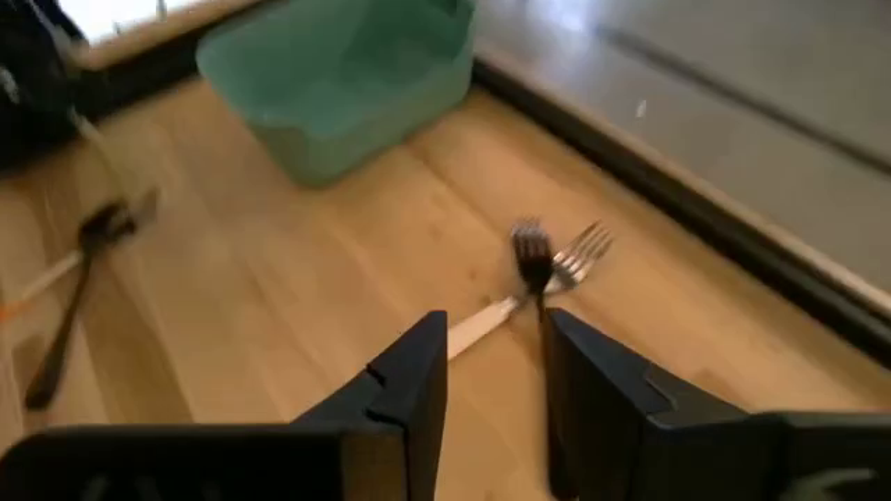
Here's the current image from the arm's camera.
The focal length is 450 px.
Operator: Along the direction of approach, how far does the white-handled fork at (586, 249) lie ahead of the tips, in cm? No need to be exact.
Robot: 19 centimetres
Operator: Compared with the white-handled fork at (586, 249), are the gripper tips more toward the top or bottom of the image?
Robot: bottom
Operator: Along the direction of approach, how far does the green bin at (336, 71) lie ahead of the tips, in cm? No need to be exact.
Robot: 38 centimetres
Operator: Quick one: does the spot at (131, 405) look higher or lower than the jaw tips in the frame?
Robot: lower
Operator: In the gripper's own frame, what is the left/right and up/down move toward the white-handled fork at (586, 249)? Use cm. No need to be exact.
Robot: 8 centimetres right / 5 centimetres down
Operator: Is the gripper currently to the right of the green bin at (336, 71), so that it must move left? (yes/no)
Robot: yes
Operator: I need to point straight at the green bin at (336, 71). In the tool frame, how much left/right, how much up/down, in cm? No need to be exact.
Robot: 13 centimetres left / 6 centimetres up
